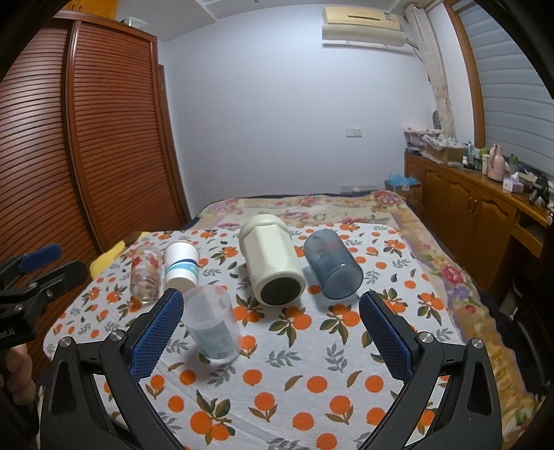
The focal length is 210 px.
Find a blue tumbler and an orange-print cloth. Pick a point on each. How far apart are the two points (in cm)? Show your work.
Blue tumbler: pixel (339, 275), depth ≈ 25.9 cm
Orange-print cloth: pixel (308, 381), depth ≈ 17.9 cm
Gap across the image ≈ 11.1 cm
Depth gap = 25.9 − 17.9 = 8.0 cm
Distance = √(gap across the image² + depth gap²) = √(11.1² + 8.0²) = 13.7 cm
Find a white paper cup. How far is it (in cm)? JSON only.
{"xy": [181, 257], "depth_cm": 32.4}
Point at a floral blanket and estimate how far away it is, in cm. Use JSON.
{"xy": [380, 207], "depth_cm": 118.6}
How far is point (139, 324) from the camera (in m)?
0.071
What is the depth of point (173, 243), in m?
0.350
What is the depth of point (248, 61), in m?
1.698
